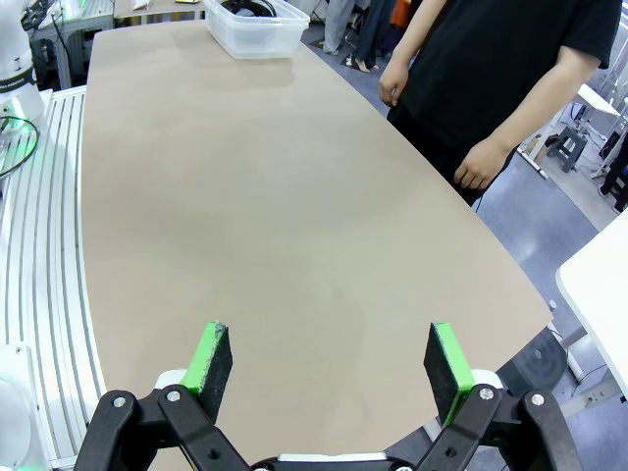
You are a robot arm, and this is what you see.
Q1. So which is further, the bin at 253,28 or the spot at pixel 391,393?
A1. the bin at 253,28

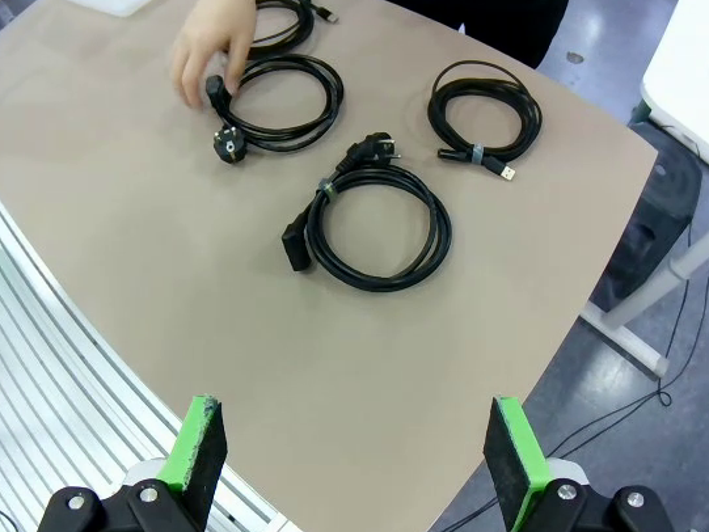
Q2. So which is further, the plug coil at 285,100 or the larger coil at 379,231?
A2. the plug coil

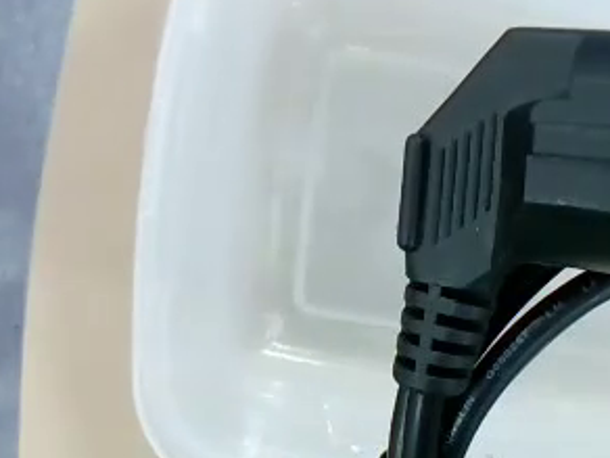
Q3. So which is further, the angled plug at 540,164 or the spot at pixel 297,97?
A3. the spot at pixel 297,97

